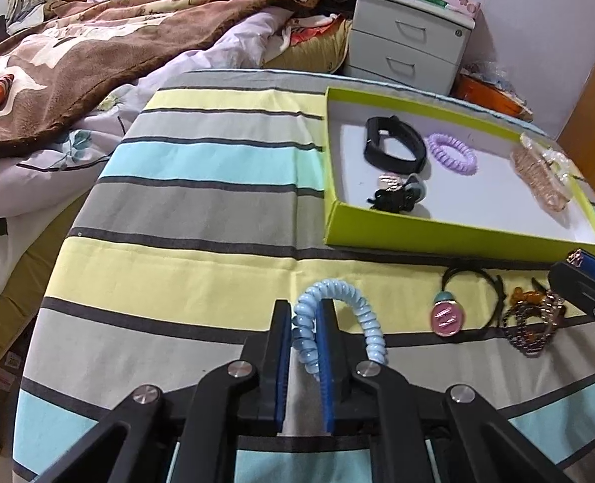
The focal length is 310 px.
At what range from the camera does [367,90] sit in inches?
12.77

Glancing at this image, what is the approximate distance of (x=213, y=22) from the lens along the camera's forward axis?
609mm

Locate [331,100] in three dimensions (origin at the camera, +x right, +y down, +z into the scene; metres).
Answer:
(0.031, -0.126, 0.255)

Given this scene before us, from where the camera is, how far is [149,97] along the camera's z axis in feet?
1.32

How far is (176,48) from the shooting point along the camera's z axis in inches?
19.97

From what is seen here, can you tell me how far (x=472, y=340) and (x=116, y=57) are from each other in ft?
2.21

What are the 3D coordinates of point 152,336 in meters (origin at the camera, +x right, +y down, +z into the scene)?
(-0.073, 0.048, 0.138)

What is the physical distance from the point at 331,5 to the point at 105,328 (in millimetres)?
1180

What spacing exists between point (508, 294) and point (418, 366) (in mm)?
93

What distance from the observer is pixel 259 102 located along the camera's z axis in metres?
0.28

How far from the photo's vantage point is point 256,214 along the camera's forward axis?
0.630 feet

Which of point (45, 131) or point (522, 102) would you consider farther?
point (522, 102)

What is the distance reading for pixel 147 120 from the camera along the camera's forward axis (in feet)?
0.82

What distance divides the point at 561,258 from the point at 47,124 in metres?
0.63

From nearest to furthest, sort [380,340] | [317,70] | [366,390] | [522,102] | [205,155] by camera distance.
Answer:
[366,390] → [380,340] → [205,155] → [317,70] → [522,102]

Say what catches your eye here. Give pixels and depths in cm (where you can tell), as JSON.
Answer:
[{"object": "striped table", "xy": [206, 204], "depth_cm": 19.3}, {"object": "pale blue coil hair tie", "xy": [346, 310]}, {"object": "pink charm", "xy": [449, 318], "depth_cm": 15.0}]

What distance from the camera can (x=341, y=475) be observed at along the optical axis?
10.7cm

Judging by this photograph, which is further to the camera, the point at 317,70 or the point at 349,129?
the point at 317,70
